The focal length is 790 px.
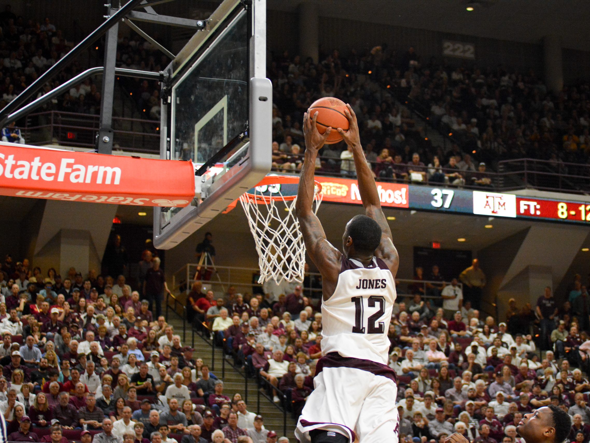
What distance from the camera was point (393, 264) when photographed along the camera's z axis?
401cm

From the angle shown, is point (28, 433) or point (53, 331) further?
point (53, 331)

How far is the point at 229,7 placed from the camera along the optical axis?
563cm

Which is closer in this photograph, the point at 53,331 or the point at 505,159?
the point at 53,331

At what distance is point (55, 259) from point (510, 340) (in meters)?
9.33

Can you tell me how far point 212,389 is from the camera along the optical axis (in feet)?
38.9

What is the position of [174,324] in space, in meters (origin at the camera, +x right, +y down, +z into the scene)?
(-2.45, 2.09, 16.11)

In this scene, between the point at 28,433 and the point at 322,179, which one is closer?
the point at 28,433

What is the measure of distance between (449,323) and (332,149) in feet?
16.3

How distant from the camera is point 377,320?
3.82m

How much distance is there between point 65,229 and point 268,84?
1242 centimetres

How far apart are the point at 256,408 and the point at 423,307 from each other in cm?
530

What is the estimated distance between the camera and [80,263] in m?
16.4

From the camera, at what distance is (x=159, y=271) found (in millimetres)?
15516

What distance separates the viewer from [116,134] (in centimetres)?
1671

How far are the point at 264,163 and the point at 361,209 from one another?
474 inches

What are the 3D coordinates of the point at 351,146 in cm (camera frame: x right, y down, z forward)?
(30, -39, 417)

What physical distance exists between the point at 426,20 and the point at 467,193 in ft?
25.9

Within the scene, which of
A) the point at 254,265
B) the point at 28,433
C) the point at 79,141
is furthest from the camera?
the point at 254,265

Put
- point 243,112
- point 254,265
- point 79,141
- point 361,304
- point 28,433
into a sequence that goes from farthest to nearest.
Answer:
1. point 254,265
2. point 79,141
3. point 28,433
4. point 243,112
5. point 361,304

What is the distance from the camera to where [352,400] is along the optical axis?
3.66 m

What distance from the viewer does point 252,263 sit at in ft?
65.9

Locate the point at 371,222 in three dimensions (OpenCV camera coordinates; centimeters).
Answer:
(37, 1, 386)
